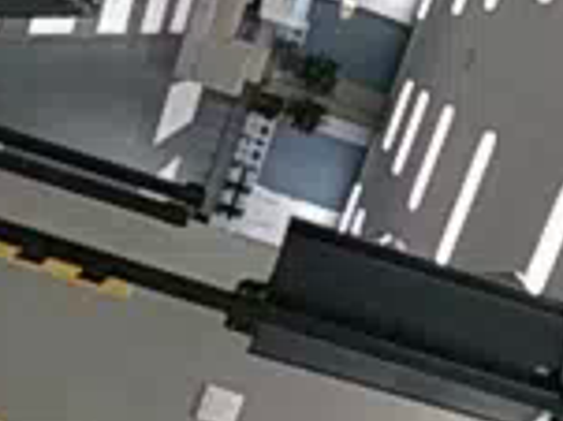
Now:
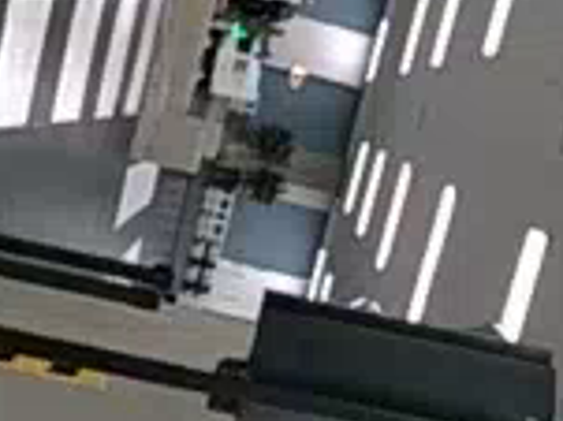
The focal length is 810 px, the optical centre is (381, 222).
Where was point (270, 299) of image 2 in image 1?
[296, 228]
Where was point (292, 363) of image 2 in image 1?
[311, 291]
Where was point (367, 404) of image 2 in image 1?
[380, 338]
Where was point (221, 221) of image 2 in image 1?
[260, 147]
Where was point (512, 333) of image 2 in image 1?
[535, 283]
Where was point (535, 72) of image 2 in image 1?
out of view
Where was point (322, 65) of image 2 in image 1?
out of view
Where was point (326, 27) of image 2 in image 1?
out of view
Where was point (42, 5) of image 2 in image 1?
out of view
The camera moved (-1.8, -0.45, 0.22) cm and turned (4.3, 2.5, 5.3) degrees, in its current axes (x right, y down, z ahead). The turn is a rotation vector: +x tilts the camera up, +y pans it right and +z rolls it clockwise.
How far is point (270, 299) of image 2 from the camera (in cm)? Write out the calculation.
Same point in image 1: (296, 228)
Lens distortion: small
With the camera's turn undone = (296, 228) rotated by (-4.3, -2.5, -5.3) degrees = (263, 299)
Shift in x = 263 − 270 = -7 px, too small to triangulate
Depth ≈ 180.5 cm
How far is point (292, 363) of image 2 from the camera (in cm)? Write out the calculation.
Same point in image 1: (311, 291)
Lens distortion: small
With the camera's turn undone = (311, 291) rotated by (-4.3, -2.5, -5.3) degrees = (284, 361)
Shift in x = 284 − 292 = -8 px, too small to triangulate
Depth ≈ 176.8 cm
